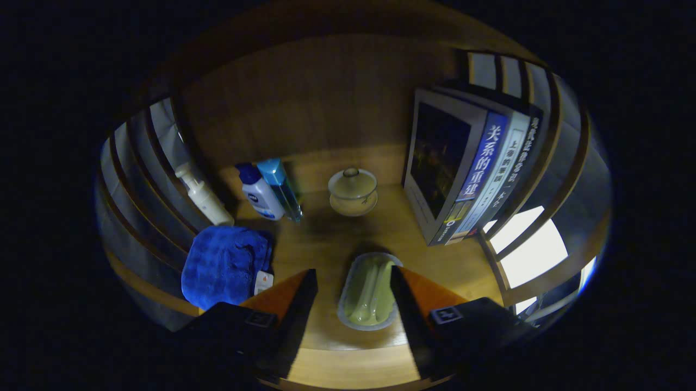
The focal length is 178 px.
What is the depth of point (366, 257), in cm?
22.9
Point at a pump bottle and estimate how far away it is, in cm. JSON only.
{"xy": [204, 196], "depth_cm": 25.1}
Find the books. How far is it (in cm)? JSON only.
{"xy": [472, 173], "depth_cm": 15.0}
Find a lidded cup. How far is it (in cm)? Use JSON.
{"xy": [351, 190], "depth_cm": 29.2}
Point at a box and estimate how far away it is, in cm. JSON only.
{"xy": [369, 294], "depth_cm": 17.8}
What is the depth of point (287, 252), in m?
0.285
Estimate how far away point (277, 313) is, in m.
0.072
